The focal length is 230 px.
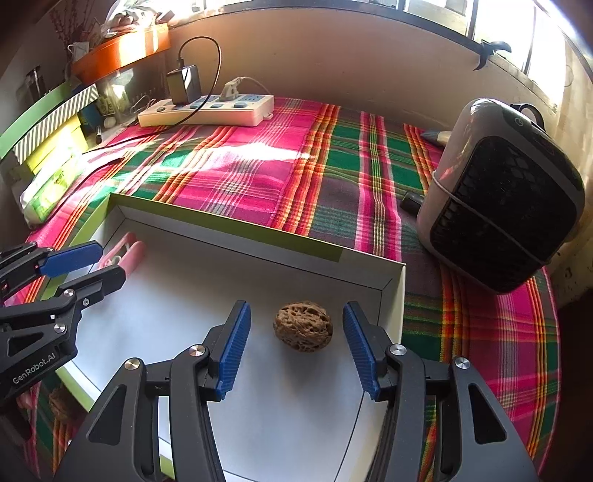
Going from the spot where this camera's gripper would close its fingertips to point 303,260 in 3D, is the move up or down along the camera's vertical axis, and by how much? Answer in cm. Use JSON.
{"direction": "up", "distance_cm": 2.9}

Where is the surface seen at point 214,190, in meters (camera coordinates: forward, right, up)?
(0.198, -0.074, 0.054)

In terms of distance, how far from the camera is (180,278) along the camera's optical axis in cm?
14.6

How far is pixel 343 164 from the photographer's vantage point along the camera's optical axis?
231mm

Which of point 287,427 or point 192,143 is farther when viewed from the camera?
point 192,143

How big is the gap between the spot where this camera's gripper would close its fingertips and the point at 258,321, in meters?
0.024

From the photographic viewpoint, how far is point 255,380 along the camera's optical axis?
112mm

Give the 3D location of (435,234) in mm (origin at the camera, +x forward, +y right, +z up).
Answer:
(141, 101, 10)

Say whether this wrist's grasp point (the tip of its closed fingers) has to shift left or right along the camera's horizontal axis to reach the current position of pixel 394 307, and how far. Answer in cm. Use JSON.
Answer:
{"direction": "right", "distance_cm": 5.3}

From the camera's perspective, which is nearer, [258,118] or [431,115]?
[258,118]

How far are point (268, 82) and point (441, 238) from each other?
1.475 feet

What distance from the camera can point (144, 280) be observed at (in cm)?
14.3

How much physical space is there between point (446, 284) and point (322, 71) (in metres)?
0.421

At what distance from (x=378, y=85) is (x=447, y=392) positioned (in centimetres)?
46.1

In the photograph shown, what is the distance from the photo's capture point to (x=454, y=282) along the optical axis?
150mm

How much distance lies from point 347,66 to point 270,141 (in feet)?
0.839

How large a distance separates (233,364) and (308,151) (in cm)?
22.9

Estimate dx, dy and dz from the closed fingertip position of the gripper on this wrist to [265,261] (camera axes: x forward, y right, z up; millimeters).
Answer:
(25, -21, 28)

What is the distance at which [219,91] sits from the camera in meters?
0.412

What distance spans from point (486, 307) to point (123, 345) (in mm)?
282

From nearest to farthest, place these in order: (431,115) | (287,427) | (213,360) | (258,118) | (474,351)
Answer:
(213,360) < (287,427) < (474,351) < (258,118) < (431,115)

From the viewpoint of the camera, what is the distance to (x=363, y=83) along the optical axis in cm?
33.4

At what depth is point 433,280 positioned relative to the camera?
0.152 meters

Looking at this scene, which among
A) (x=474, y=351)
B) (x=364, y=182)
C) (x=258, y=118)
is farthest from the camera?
(x=258, y=118)

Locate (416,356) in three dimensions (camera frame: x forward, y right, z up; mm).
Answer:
(69, 45, -40)

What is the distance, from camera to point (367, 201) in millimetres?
193

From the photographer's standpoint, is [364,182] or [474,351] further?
[364,182]
